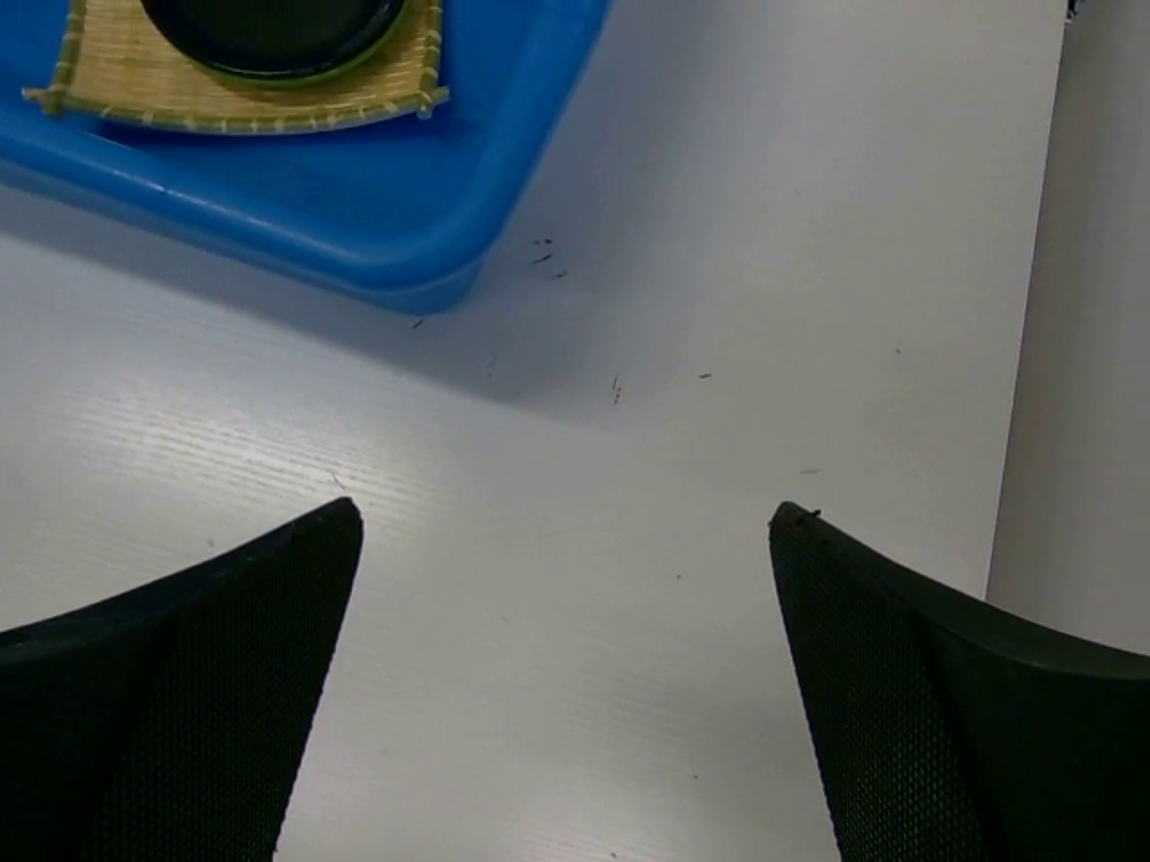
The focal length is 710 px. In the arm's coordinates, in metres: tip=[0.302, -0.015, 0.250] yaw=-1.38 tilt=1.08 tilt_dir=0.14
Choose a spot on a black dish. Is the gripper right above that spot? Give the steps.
Black dish: pixel (257, 40)
Going straight down, the gripper lands at: (548, 553)
Error right in the picture ≈ -0.164 m
Error up in the picture ≈ 0.276 m
Picture right, in the arm's axes = (cos(yaw), sin(yaw)) = (cos(-1.38), sin(-1.38)) = (0.190, -0.982)
Picture up, in the arm's axes = (-sin(yaw), cos(yaw)) = (0.982, 0.190)
Move = error right · picture right + error up · picture up = -0.164 · (0.190, -0.982) + 0.276 · (0.982, 0.190) = (0.240, 0.213) m
New position = tip + move = (0.302, -0.015) + (0.240, 0.213) = (0.542, 0.198) m
Length of the move = √(0.240² + 0.213²) = 0.321 m
Lined up (within 0.02 m)? 0.321 ≥ 0.02, so no
